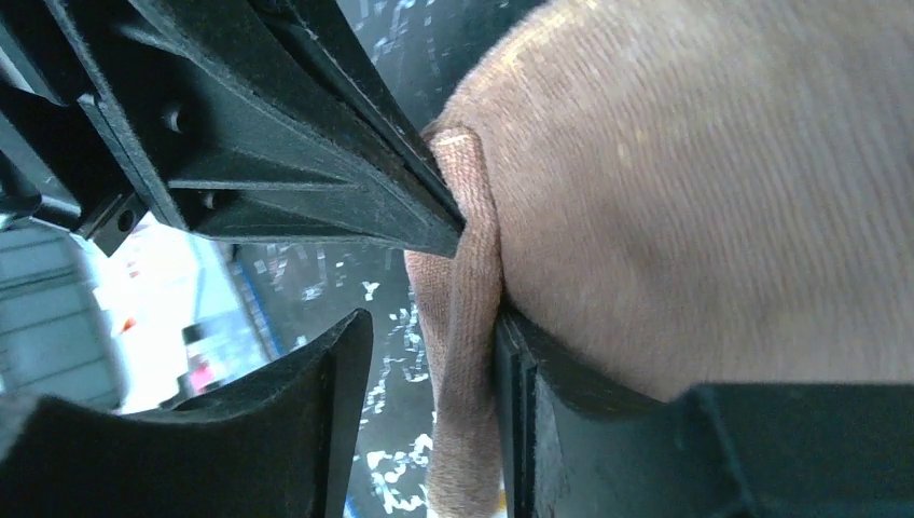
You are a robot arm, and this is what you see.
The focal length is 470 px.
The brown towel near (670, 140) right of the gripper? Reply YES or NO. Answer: YES.
